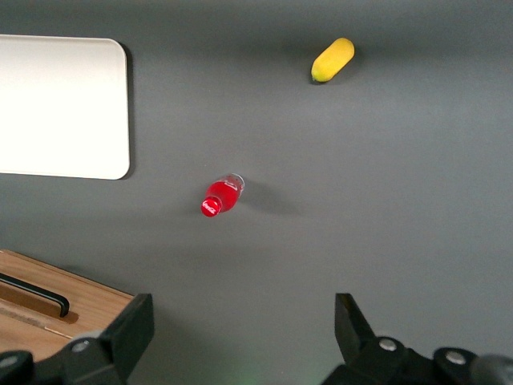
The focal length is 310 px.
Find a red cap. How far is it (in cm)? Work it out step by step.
Location: (211, 206)
Opposite edges: (211, 196), (211, 216)
Apparent size = 216 - 196 = 20 px
True size ≈ 3.0 cm
Distance = focal length × true size / apparent size = 310 × 3.0 / 20 = 46.5 cm
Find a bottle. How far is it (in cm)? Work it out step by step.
Location: (223, 192)
Opposite edges: (211, 184), (232, 206)
Apparent size = √((232 - 211)² + (206 - 184)²) = 30 px
True size ≈ 5.2 cm
Distance = focal length × true size / apparent size = 310 × 5.2 / 30 = 53.7 cm
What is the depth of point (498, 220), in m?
0.61
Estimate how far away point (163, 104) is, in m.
0.60
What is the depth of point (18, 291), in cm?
59.4
